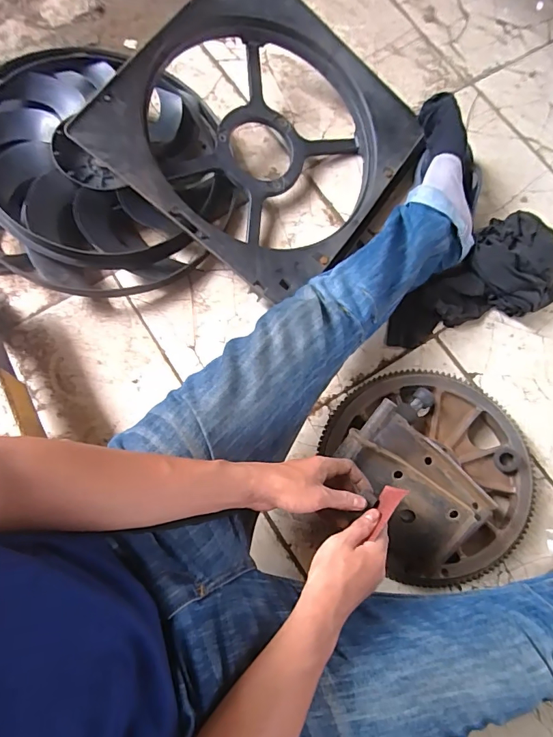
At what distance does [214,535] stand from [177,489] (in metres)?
0.082

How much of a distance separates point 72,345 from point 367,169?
1.994 feet

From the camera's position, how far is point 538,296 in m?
0.746

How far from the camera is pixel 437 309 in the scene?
75.0cm

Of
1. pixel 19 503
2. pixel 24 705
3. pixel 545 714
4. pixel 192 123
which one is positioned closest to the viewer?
pixel 24 705

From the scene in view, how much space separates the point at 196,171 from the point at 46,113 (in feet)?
0.858

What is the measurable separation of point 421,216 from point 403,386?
10.37 inches

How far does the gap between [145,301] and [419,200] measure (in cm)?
48.4

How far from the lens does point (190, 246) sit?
0.831 meters

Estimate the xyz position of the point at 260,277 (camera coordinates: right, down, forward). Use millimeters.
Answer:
(-27, -134, 748)

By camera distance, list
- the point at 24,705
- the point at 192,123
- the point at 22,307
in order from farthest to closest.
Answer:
the point at 192,123, the point at 22,307, the point at 24,705

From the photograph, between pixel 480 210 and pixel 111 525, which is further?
pixel 480 210

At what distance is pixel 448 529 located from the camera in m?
0.555

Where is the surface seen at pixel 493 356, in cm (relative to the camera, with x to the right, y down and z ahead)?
(36.6, -0.7, 75.2)

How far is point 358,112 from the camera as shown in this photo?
88.9 centimetres

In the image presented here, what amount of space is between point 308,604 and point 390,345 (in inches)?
19.33

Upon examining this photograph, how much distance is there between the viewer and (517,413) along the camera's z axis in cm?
71.4

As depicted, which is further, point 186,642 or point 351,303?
point 351,303

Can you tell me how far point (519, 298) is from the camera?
73.9 centimetres

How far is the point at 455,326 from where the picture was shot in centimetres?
77.0

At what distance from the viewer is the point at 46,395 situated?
0.723 metres

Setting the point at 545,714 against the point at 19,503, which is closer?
the point at 19,503

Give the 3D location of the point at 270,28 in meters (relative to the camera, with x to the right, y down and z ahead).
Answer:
(-0.012, -0.560, 0.865)
